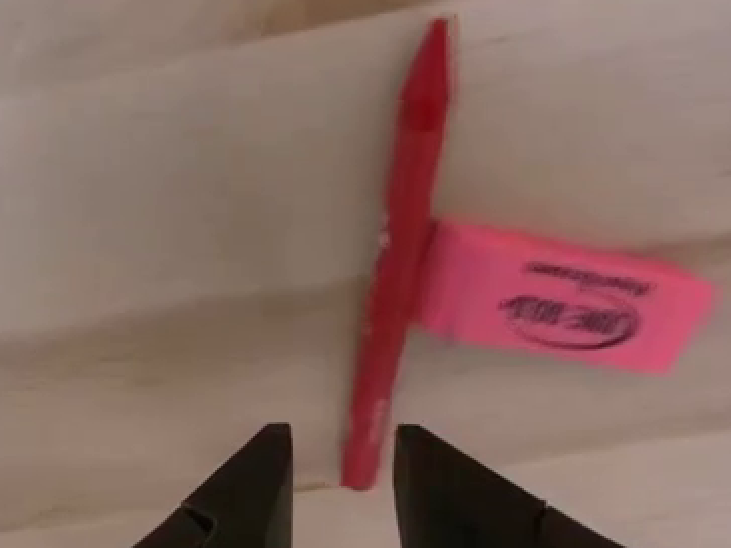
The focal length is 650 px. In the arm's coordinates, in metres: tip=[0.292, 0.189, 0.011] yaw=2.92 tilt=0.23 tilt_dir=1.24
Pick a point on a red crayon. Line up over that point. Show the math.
Red crayon: at (392, 274)
Spot straight below the gripper: (345, 381)
Offset right in the picture ≈ 0.006 m
Offset up in the picture ≈ 0.024 m
Picture right, in the arm's axes = (cos(yaw), sin(yaw)) = (cos(2.92), sin(2.92)) = (-0.976, 0.220)
Picture up, in the arm's axes = (-sin(yaw), cos(yaw)) = (-0.220, -0.976)
Move = offset right * picture right + offset up * picture up = 0.006 * (-0.976, 0.220) + 0.024 * (-0.220, -0.976) = (-0.011, -0.022) m
Target = tip + move = (0.292, 0.189) + (-0.011, -0.022) = (0.281, 0.167) m
Distance to move = sqrt((-0.011)^2 + (-0.022)^2) = 0.025 m
Lined up before the move (within 0.02 m)? 0.025 >= 0.02, so no
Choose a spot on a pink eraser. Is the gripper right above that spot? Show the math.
Pink eraser: at (565, 306)
Spot straight below the gripper: (345, 381)
Offset right in the picture ≈ 0.037 m
Offset up in the picture ≈ 0.019 m
Picture right, in the arm's axes = (cos(yaw), sin(yaw)) = (cos(2.92), sin(2.92)) = (-0.976, 0.220)
Picture up, in the arm's axes = (-sin(yaw), cos(yaw)) = (-0.220, -0.976)
Move = offset right * picture right + offset up * picture up = 0.037 * (-0.976, 0.220) + 0.019 * (-0.220, -0.976) = (-0.040, -0.010) m
Target = tip + move = (0.292, 0.189) + (-0.040, -0.010) = (0.252, 0.179) m
Distance to move = sqrt((-0.040)^2 + (-0.010)^2) = 0.041 m
Lined up (within 0.02 m)? 0.041 >= 0.02, so no
